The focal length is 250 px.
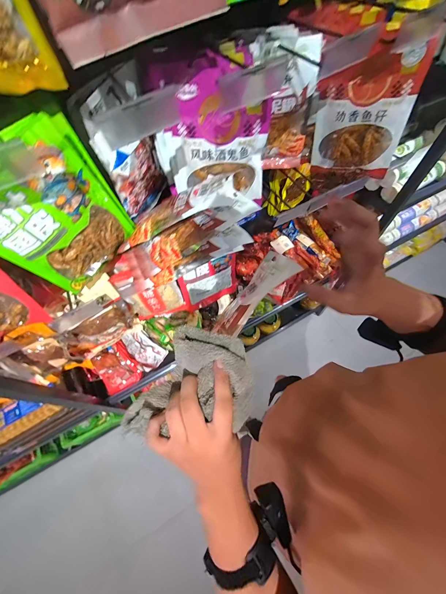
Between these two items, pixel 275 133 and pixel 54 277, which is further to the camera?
pixel 275 133

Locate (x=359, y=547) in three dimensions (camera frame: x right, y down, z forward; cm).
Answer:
(10.8, 19.7, 19.5)

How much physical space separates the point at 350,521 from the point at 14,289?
54.4 cm

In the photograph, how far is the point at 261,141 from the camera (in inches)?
19.87

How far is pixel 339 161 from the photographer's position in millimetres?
650

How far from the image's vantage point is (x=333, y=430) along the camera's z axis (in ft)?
0.967

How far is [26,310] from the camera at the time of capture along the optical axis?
0.451 metres

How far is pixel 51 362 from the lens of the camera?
67.2 centimetres

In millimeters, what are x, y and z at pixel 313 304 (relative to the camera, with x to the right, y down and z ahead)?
(534, 42, 1463)

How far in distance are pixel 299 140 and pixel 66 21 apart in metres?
0.534

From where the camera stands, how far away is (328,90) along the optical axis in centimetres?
55.1

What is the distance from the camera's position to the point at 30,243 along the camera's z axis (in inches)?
15.11

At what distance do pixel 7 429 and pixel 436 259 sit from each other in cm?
268.4

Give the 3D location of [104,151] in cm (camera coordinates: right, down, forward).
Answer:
(-21.4, -26.2, 44.7)

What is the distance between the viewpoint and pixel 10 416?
77.5cm

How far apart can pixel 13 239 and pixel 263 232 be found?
1.053m

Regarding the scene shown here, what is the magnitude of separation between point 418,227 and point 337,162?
34.62 inches

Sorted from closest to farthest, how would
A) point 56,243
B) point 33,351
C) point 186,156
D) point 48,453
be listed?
1. point 56,243
2. point 186,156
3. point 33,351
4. point 48,453

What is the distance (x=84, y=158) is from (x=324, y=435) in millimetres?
558

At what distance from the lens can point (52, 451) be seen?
3.884ft

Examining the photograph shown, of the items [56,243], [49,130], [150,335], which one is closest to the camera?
[49,130]

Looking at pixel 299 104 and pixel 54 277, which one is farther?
pixel 299 104

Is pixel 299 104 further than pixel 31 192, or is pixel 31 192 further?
pixel 299 104
